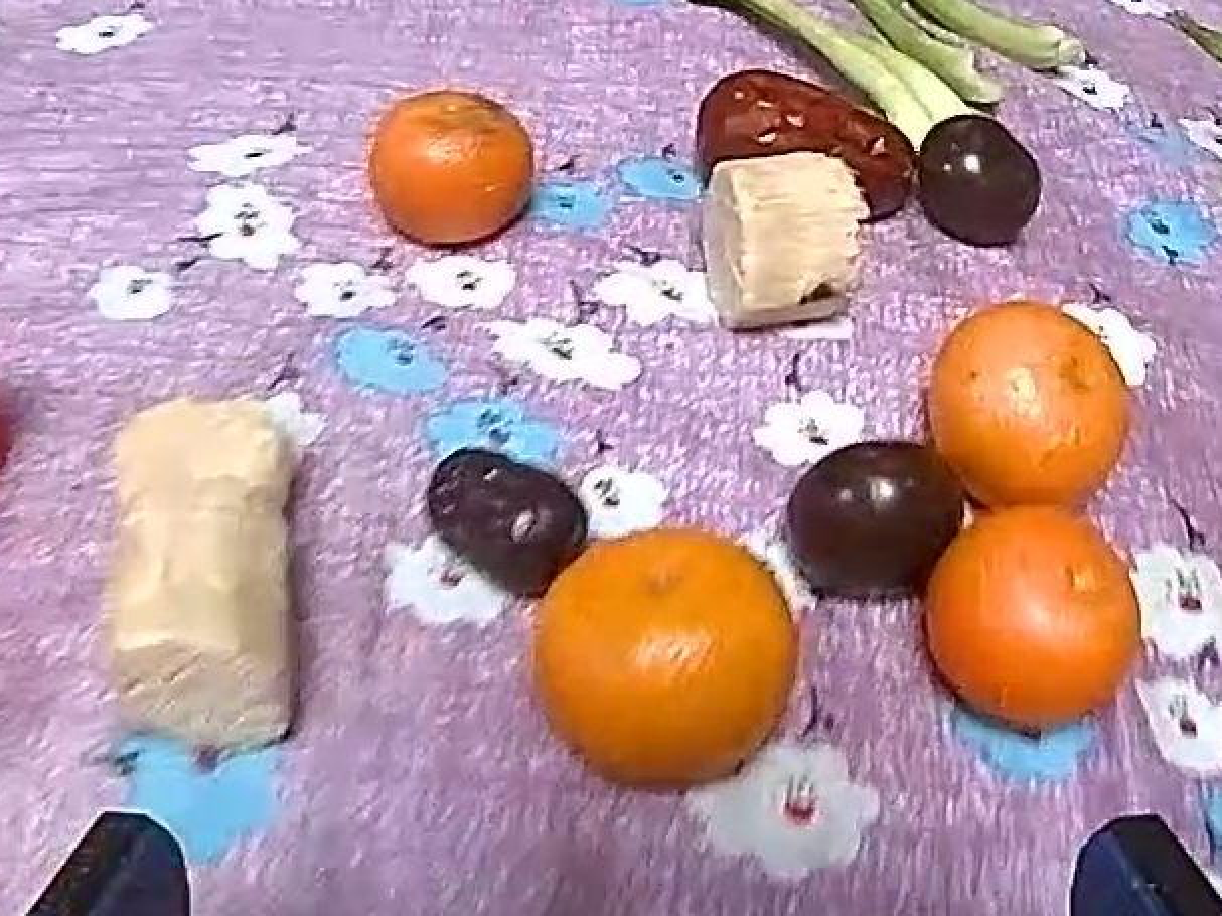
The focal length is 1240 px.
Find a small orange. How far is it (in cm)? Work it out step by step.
Location: (663, 641)
Opposite edges: (532, 657), (796, 657)
Apparent size = 796 − 532 = 264 px
True size ≈ 3.5 cm
Depth = focal length × true size ÷ apparent size = 1240 × 3.5 ÷ 264 = 16.4 cm
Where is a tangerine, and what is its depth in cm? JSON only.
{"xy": [1021, 387], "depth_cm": 19.6}
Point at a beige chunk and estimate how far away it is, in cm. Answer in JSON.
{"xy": [206, 468], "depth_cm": 18.5}
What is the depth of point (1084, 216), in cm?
27.7
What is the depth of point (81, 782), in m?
0.164
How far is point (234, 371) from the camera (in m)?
0.222
